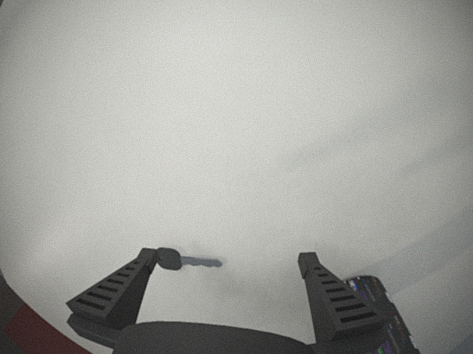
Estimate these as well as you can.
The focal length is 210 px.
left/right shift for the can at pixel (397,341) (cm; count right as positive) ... 11.5
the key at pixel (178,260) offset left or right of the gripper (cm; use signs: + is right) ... -4.4
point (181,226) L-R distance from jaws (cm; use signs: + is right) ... -3.7
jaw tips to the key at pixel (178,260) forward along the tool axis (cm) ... 3.5
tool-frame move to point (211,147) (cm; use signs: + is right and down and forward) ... [-1.0, -5.2, 3.9]
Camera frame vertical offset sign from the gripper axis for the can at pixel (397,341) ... down
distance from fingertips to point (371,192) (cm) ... 11.0
